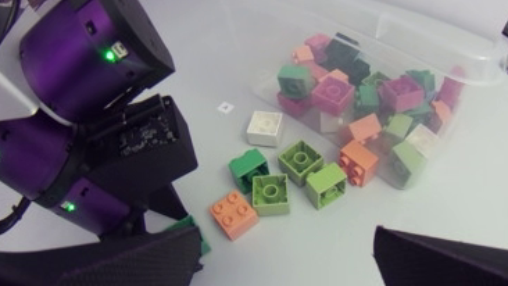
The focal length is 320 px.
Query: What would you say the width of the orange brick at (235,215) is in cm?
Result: 3.0 cm.
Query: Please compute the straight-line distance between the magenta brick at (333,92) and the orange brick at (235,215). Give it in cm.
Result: 13.6 cm.
